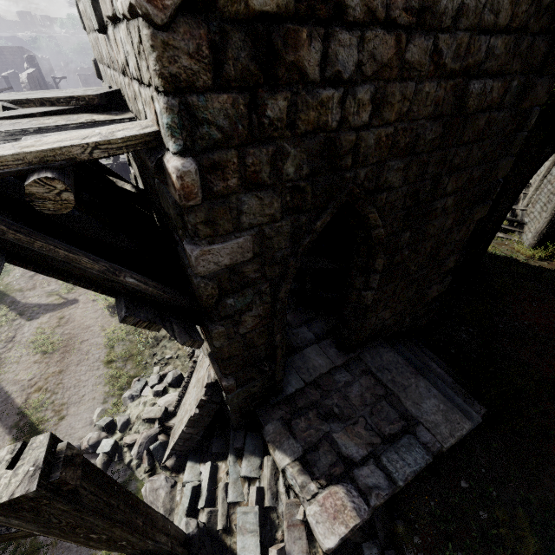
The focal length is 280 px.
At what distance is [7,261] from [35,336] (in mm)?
8185

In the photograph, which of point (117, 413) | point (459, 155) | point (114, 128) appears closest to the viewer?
point (114, 128)

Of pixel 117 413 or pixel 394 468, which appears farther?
pixel 117 413

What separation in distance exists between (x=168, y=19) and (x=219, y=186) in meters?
1.13

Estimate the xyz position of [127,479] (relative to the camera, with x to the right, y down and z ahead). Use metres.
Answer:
(-2.94, 3.98, 5.46)

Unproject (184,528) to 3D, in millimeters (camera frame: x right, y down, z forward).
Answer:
(-1315, 3541, 3914)

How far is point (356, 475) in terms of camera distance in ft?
15.2

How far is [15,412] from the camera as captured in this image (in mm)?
6594

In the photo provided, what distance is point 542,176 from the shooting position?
12.8 meters

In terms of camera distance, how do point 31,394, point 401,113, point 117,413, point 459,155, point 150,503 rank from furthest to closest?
point 31,394, point 117,413, point 150,503, point 459,155, point 401,113

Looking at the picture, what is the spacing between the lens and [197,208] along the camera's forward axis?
2.56 m

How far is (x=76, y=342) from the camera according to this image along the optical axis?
837cm

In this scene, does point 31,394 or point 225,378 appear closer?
point 225,378

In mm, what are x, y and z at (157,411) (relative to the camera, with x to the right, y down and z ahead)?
(-2649, 2955, 6121)

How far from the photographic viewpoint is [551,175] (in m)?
12.2

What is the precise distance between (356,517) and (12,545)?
580 cm

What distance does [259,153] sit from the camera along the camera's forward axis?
2578 mm

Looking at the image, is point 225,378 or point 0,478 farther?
point 225,378

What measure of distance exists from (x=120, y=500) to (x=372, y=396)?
15.6ft

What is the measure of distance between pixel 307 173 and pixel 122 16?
1.93m

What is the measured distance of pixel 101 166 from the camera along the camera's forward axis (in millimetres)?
6238

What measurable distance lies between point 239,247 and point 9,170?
190cm

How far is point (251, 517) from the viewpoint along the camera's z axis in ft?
14.5
